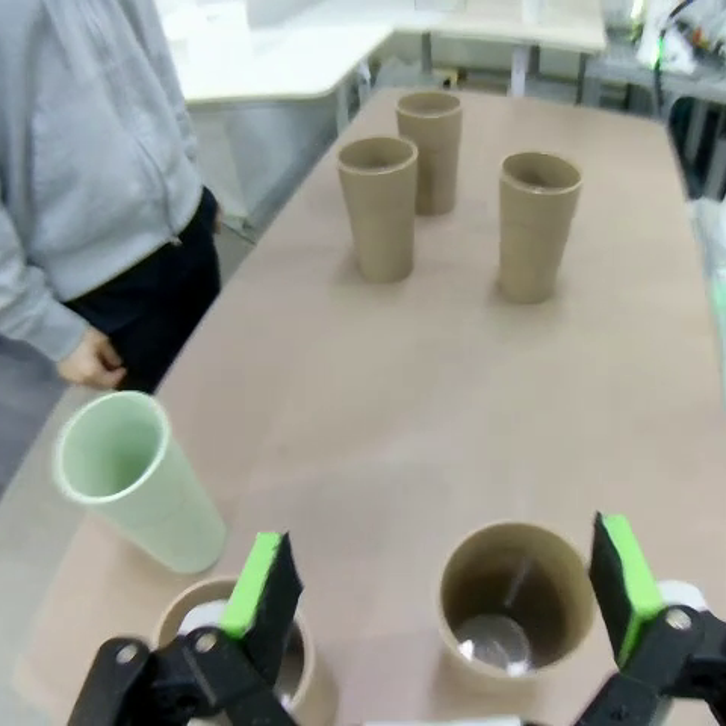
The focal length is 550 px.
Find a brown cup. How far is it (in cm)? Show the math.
Position in the image: (543, 227)
Opposite edges: (501, 227), (570, 229)
Apparent size = √((570 - 501)² + (229 - 227)²) = 69 px
True size ≈ 7.1 cm
Depth = focal length × true size / apparent size = 550 × 7.1 / 69 = 56.6 cm
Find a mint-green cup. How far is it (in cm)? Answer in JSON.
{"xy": [123, 468], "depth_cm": 38.2}
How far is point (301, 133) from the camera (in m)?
2.550
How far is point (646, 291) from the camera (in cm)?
62.8
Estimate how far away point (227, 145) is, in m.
2.039
